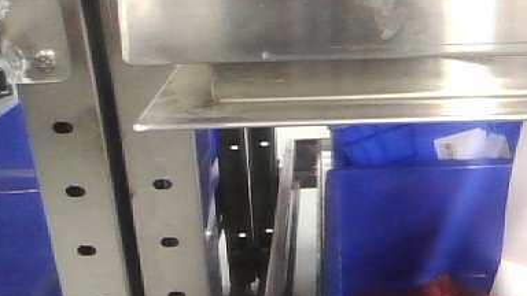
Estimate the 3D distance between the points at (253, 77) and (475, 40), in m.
0.11
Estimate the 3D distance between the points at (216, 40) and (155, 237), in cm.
25.6
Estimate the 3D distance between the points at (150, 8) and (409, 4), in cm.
10.8
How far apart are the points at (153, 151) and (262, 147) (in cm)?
79.6
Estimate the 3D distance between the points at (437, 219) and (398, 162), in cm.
9.3
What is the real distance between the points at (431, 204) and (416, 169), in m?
0.05
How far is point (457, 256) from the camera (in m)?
0.94
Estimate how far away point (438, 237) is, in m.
0.92
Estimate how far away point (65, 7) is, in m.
0.41
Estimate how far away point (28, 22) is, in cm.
41.1
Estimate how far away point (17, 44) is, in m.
0.42
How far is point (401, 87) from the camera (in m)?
0.33
